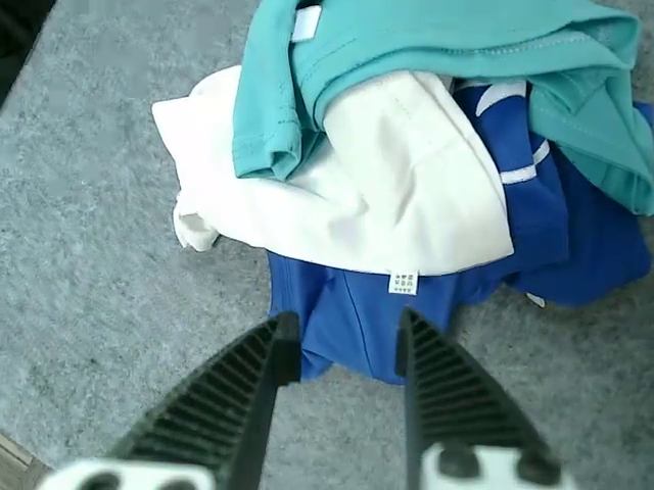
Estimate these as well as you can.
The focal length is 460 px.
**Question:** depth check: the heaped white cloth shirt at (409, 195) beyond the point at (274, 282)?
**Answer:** Nope

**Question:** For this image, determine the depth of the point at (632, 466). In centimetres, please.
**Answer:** 24.3 cm

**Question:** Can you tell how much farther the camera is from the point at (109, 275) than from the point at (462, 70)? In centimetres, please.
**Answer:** 12.1 cm

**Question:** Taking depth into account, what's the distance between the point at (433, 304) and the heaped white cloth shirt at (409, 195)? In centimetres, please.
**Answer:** 6.0 cm

